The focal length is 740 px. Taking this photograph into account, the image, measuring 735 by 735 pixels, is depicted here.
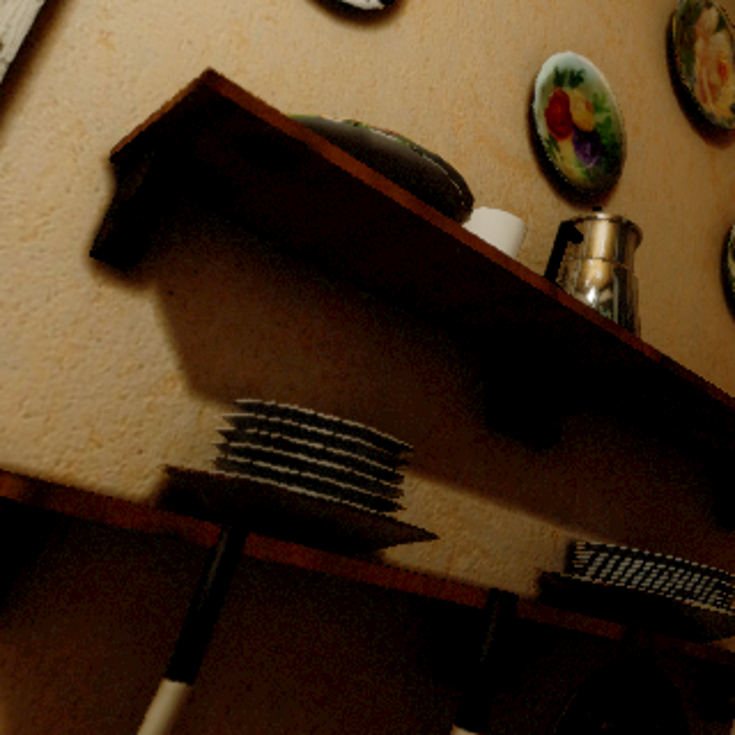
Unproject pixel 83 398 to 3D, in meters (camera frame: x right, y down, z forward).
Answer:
(-0.32, 0.03, 0.89)

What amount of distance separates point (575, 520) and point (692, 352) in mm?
564

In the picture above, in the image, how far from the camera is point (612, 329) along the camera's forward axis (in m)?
1.04

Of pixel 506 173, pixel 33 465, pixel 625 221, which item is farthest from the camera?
pixel 506 173

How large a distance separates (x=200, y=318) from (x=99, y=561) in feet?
1.01

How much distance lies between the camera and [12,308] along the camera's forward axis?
85 centimetres

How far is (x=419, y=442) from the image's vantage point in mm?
1181

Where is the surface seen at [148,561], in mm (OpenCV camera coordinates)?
(-255, 222, 933)

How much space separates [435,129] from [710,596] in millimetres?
884

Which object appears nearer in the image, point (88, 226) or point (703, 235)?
point (88, 226)

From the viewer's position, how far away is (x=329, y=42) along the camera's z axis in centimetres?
111

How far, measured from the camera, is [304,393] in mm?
1064

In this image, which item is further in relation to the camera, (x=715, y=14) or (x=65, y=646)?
(x=715, y=14)

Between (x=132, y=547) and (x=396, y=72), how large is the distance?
818mm

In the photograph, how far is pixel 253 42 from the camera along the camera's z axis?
1033 millimetres

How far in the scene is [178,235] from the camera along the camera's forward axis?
962 mm

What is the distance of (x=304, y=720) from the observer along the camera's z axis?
105 cm

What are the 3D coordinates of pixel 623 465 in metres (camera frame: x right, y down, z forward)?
(0.53, 0.19, 1.49)

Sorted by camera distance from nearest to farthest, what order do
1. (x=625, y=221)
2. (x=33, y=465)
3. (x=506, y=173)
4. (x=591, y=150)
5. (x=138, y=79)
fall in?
(x=33, y=465)
(x=138, y=79)
(x=625, y=221)
(x=506, y=173)
(x=591, y=150)

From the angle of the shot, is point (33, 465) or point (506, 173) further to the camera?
point (506, 173)

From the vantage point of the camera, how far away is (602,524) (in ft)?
4.72

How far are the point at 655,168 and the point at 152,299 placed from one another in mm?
1232

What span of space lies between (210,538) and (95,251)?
392mm
